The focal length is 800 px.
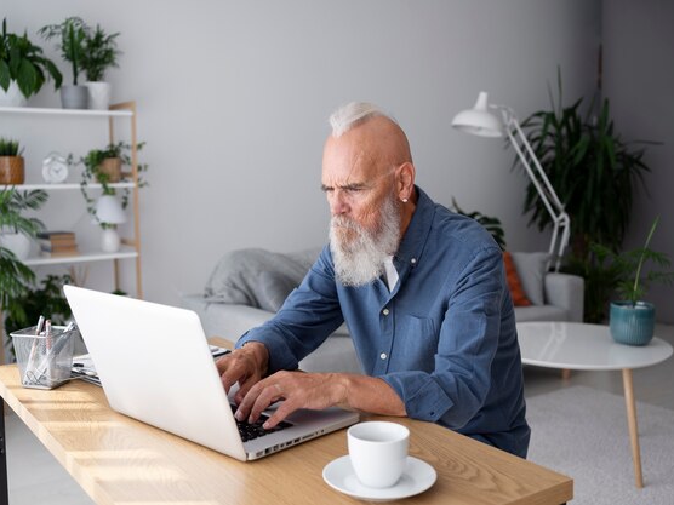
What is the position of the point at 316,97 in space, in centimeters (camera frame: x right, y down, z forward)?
(-13, -97, 503)

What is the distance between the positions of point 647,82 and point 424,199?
500 centimetres

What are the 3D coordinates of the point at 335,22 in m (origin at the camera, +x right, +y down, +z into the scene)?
(-0.01, -1.45, 5.06)

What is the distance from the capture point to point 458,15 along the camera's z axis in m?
5.72

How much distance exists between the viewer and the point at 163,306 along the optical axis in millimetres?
1163

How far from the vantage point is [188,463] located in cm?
120

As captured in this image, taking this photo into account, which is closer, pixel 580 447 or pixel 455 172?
pixel 580 447

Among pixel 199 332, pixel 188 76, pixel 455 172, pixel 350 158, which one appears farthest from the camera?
pixel 455 172

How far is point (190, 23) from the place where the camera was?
4.49m

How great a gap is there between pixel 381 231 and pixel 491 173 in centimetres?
457

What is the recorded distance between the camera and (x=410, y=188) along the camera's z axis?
65.2 inches

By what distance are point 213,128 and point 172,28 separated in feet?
1.97

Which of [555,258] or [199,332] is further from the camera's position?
[555,258]

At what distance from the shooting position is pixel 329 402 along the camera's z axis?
132 centimetres

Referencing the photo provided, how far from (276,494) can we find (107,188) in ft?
10.4

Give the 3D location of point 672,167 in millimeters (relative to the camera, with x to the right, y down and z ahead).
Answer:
(2480, -628, 5945)

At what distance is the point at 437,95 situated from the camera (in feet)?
18.5

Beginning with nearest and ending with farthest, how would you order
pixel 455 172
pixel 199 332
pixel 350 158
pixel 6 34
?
pixel 199 332 → pixel 350 158 → pixel 6 34 → pixel 455 172

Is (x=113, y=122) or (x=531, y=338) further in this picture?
(x=113, y=122)

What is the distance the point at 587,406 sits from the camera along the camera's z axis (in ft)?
12.7

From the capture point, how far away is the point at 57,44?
4.08 m

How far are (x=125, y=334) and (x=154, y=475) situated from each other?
0.24 m

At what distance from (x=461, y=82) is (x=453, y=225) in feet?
14.1
